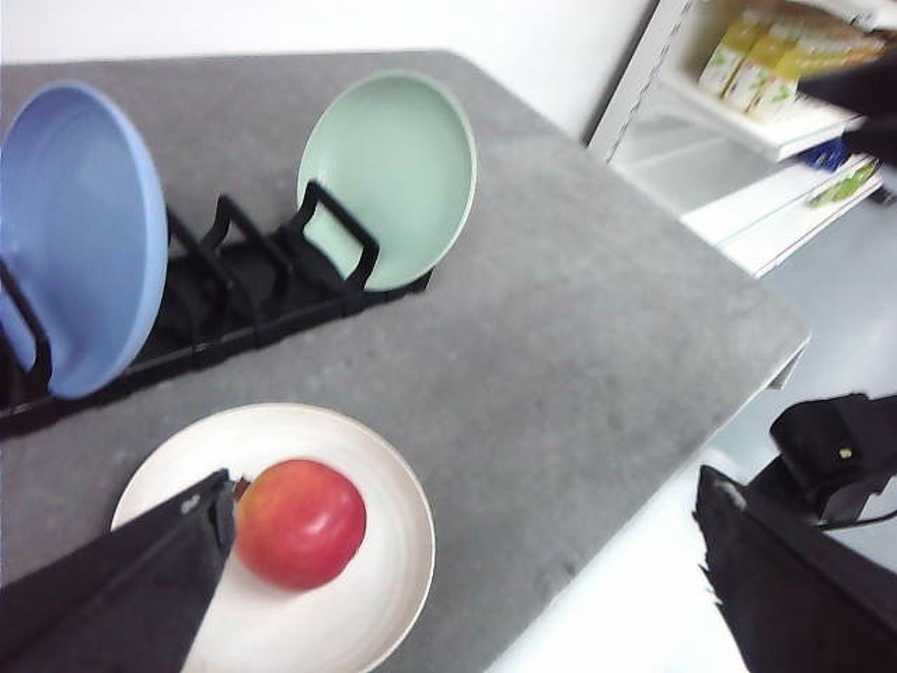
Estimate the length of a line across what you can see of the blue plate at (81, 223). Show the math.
Physical span ≈ 19.6 cm
Edge pixels: (83, 84), (83, 394)
Span in the image = 394 − 84 = 310 px
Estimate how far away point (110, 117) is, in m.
0.39
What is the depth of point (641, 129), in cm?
183.0
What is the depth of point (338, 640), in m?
0.40
